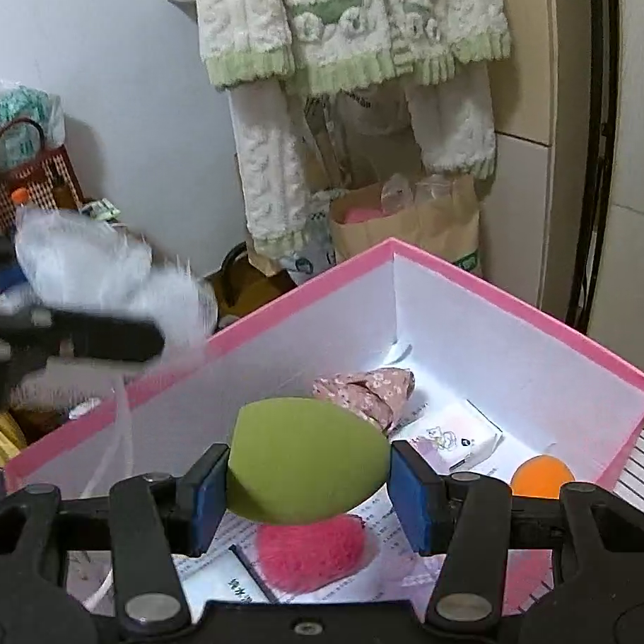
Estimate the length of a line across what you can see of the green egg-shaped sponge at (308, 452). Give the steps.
Real span ≈ 3.6 cm
Edges: (306, 523), (310, 398)
Apparent span = sqrt((310 - 306)^2 + (523 - 398)^2) = 125 px
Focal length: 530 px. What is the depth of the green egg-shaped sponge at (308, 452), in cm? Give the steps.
Depth = focal length * real span / apparent span = 530 * 3.6 / 125 = 15.3 cm
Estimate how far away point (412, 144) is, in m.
1.166
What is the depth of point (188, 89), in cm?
124.4
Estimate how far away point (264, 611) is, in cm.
6.1
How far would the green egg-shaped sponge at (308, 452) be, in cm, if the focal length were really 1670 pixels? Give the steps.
Depth = focal length * real span / apparent span = 1670 * 3.6 / 125 = 48.1 cm
